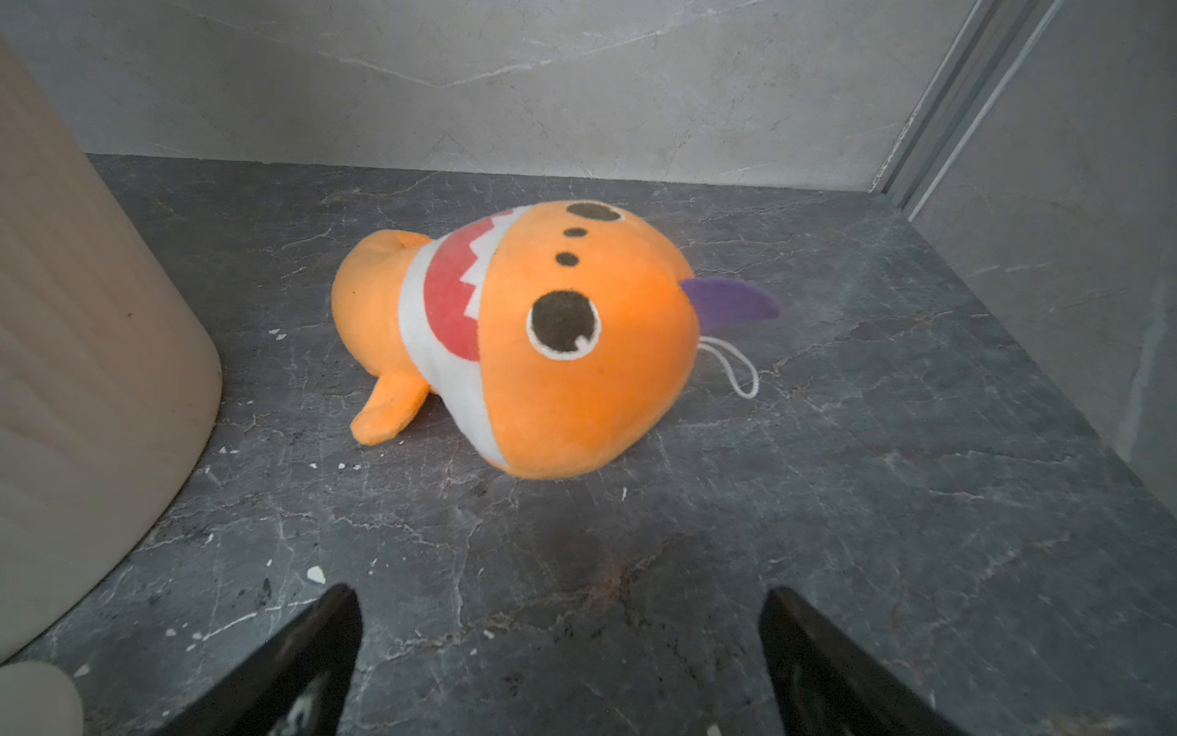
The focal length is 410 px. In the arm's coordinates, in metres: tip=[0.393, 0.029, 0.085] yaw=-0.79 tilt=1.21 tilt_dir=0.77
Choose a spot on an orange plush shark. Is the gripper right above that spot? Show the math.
Orange plush shark: at (541, 315)
Spot straight below the gripper: (551, 668)
Error right in the picture ≈ -0.006 m
Error up in the picture ≈ 0.078 m
Picture right, in the arm's axes = (cos(yaw), sin(yaw)) = (cos(-0.79), sin(-0.79)) = (0.704, -0.710)
Picture up, in the arm's axes = (-sin(yaw), cos(yaw)) = (0.710, 0.704)
Move = error right × picture right + error up × picture up = -0.006 × (0.704, -0.710) + 0.078 × (0.710, 0.704) = (0.051, 0.059) m
Goal = tip + move = (0.393, 0.029) + (0.051, 0.059) = (0.444, 0.088) m
Length of the move = √(0.051² + 0.059²) = 0.078 m
Lined up (within 0.02 m)? 0.078 ≥ 0.02, so no
